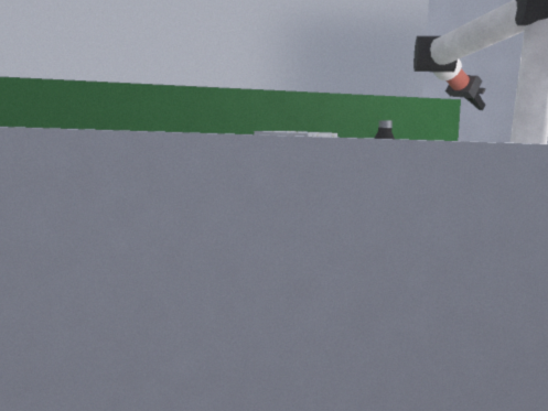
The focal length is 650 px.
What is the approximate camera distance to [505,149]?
3.538ft

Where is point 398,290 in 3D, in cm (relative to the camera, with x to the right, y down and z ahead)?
(19.9, 13.5, 105.7)

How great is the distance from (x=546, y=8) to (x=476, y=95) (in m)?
0.536

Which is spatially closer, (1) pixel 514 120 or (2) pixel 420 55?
(1) pixel 514 120

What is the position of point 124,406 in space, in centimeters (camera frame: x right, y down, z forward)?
(-21.9, 29.2, 95.4)

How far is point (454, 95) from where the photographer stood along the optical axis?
177.9 cm

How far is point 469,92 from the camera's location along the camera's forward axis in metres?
1.724

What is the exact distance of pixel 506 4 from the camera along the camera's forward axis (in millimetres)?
1364

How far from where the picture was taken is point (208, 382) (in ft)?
3.236

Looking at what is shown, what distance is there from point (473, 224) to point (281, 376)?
0.395 m

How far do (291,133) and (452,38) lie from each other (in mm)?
528

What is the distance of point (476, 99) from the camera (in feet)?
5.870

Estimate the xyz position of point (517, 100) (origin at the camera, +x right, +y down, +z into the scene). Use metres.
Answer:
(0.496, -0.214, 1.346)

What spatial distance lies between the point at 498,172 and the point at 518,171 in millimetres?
37

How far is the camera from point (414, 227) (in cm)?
105.0

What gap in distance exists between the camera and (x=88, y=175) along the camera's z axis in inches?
35.21

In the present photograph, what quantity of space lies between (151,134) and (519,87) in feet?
2.639

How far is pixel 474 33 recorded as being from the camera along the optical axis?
1461mm

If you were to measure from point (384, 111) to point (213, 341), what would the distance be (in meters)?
1.344
